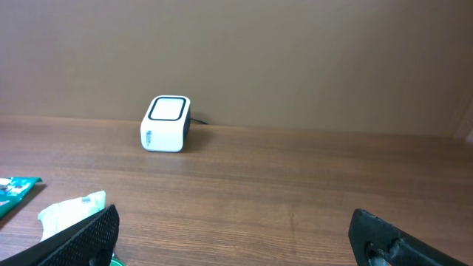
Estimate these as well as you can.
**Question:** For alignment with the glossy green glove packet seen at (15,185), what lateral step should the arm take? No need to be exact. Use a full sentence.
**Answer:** Lining my fingers up with the glossy green glove packet seen at (15,185) takes a sideways move of 34 cm left.

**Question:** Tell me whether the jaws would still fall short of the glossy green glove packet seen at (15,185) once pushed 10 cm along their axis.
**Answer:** yes

